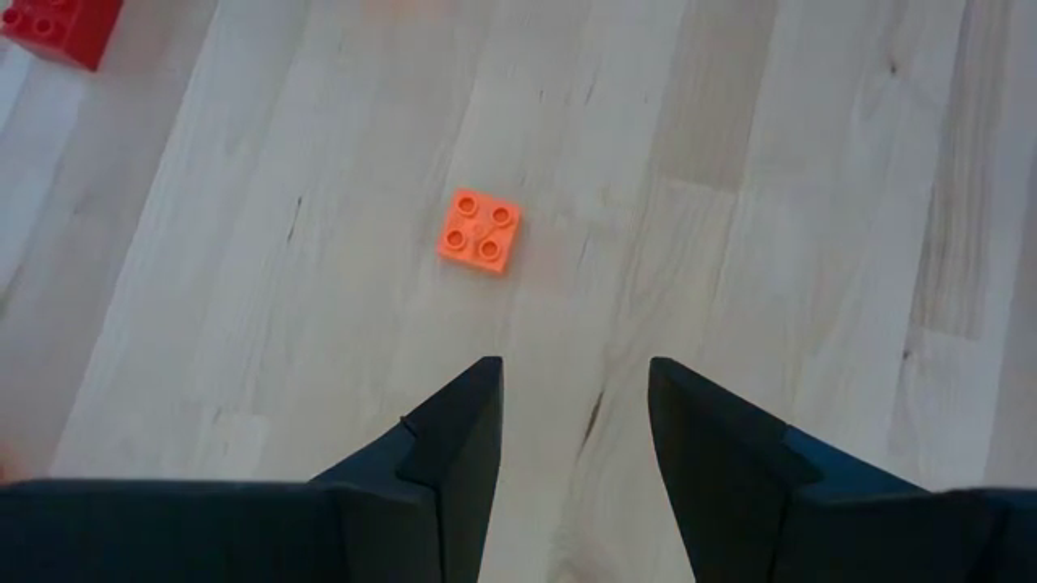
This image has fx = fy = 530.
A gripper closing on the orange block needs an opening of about 3.1 cm.
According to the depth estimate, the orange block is 23.7 cm from the camera.
